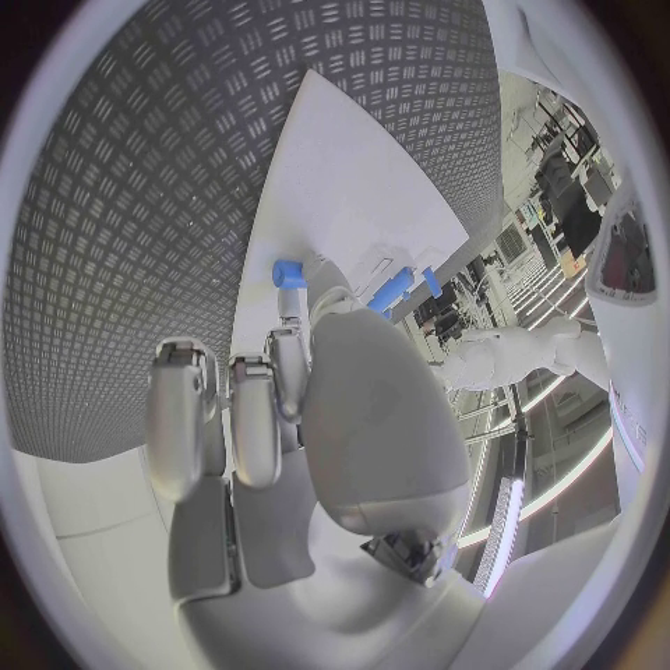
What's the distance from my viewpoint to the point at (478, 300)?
67.8 cm

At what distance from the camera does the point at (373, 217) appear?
12.5 cm

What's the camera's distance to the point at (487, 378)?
31.9 cm

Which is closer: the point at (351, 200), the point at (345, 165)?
the point at (345, 165)

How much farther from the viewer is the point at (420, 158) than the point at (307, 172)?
2.0 cm

